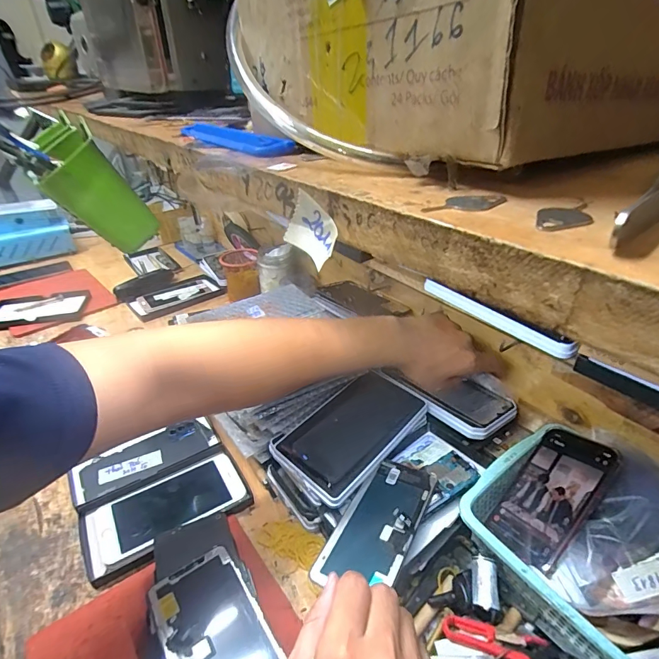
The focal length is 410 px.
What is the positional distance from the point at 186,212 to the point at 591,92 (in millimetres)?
1150

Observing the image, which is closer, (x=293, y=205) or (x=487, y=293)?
(x=487, y=293)

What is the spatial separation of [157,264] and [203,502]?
77.4 cm

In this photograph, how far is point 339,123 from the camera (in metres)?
0.18

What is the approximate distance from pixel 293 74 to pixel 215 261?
0.84m

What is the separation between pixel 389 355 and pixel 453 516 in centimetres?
17.4

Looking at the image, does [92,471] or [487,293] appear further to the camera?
[92,471]

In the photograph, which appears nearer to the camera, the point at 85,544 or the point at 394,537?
the point at 394,537

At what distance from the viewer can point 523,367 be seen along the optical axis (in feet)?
1.66

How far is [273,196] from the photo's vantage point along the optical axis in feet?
0.59

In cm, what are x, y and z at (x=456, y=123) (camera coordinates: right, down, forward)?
(4.2, -6.8, 13.4)

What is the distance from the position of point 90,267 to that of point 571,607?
1.12m

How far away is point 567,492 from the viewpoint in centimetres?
39.2

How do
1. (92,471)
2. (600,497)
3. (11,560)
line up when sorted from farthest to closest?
(92,471) → (11,560) → (600,497)

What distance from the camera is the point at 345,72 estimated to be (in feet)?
0.53

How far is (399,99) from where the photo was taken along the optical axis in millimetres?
148

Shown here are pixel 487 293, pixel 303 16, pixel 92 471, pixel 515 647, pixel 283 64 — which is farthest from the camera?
pixel 92 471

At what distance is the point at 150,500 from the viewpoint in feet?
1.54

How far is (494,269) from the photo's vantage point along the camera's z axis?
106 mm

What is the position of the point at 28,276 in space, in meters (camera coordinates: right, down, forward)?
(-0.724, -0.127, 0.977)

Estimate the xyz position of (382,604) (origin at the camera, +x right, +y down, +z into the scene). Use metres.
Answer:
(0.034, 0.177, 0.261)

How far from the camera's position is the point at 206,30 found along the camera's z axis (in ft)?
1.30

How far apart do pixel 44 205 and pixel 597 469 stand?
1254 mm
